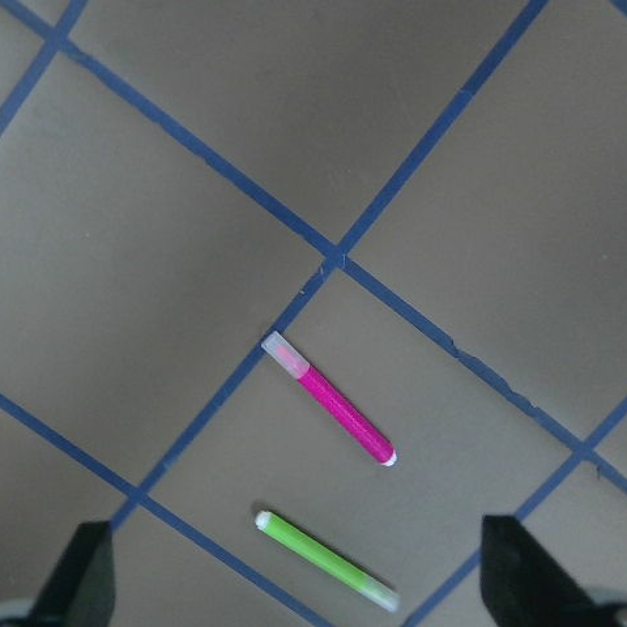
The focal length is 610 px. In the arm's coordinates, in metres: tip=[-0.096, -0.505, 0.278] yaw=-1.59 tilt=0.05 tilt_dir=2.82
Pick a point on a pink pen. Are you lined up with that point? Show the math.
Pink pen: at (314, 382)
Spot straight below the gripper: (271, 329)
Gap right in the image ≈ 0.030 m
Gap up in the image ≈ -0.037 m
Image right, in the arm's axes = (cos(yaw), sin(yaw)) = (cos(-1.59), sin(-1.59)) = (-0.019, -1.000)
Image up, in the arm's axes = (-sin(yaw), cos(yaw)) = (1.000, -0.019)
Move = gap right * image right + gap up * image up = 0.030 * (-0.019, -1.000) + (-0.037) * (1.000, -0.019) = (-0.038, -0.029) m
Target = tip + move = (-0.096, -0.505) + (-0.038, -0.029) = (-0.134, -0.534) m
Distance to move = sqrt((-0.038)^2 + (-0.029)^2) = 0.048 m
Lined up (within 0.02 m)? 0.048 >= 0.02, so no
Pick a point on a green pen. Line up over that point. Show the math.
Green pen: at (269, 523)
Spot straight below the gripper: (271, 329)
Gap right in the image ≈ -0.004 m
Gap up in the image ≈ -0.150 m
Image right, in the arm's axes = (cos(yaw), sin(yaw)) = (cos(-1.59), sin(-1.59)) = (-0.019, -1.000)
Image up, in the arm's axes = (-sin(yaw), cos(yaw)) = (1.000, -0.019)
Move = gap right * image right + gap up * image up = -0.004 * (-0.019, -1.000) + (-0.150) * (1.000, -0.019) = (-0.150, 0.007) m
Target = tip + move = (-0.096, -0.505) + (-0.150, 0.007) = (-0.246, -0.498) m
Distance to move = sqrt((-0.150)^2 + 0.007^2) = 0.150 m
Lined up already (within 0.02 m)? 0.150 >= 0.02, so no
